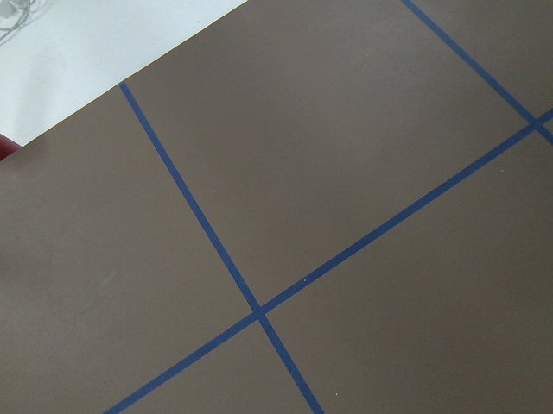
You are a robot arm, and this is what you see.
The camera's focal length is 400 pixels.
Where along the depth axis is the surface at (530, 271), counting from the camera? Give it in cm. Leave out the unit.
43.7

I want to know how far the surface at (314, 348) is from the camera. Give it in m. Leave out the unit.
0.449

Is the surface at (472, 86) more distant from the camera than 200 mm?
yes

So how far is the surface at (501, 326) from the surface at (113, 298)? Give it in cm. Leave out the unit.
44.9

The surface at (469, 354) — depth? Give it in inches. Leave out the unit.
16.7

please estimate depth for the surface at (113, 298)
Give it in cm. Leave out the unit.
50.0

